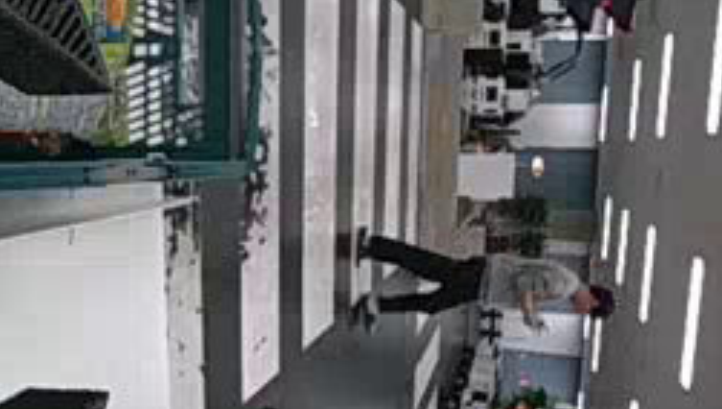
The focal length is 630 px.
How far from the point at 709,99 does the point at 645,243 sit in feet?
9.986

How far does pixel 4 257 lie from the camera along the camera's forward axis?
1.456 ft

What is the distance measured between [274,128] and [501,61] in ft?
22.713

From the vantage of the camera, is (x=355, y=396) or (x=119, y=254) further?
(x=355, y=396)

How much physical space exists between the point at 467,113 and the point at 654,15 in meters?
2.881

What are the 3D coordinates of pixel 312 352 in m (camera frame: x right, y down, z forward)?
(-0.280, 0.835, 3.458)

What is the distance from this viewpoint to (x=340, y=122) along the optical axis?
382.8cm

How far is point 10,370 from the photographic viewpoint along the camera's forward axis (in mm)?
451

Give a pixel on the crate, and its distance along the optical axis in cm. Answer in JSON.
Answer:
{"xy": [76, 171], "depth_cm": 30.1}

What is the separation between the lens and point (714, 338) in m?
5.304

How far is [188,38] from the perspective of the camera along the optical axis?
0.509 meters

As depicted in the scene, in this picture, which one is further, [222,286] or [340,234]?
[340,234]

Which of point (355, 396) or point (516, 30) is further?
point (516, 30)

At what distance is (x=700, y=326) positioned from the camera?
226.71 inches

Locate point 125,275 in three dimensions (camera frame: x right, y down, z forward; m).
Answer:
(-0.228, 0.068, 0.585)

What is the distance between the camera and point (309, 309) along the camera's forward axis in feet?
11.117

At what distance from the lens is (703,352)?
5620mm

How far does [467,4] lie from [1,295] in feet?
21.702
